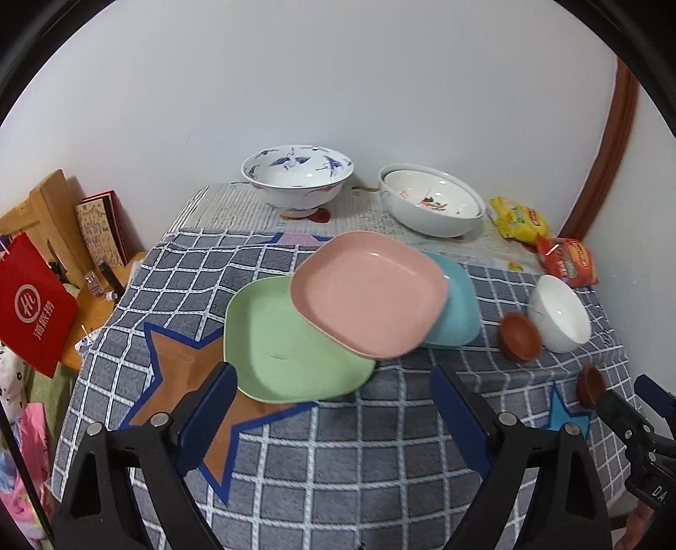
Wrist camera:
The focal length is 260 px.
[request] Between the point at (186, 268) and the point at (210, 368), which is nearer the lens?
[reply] The point at (210, 368).
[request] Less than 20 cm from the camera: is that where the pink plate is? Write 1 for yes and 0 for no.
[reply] 0
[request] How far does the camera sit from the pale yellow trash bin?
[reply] No pale yellow trash bin in view.
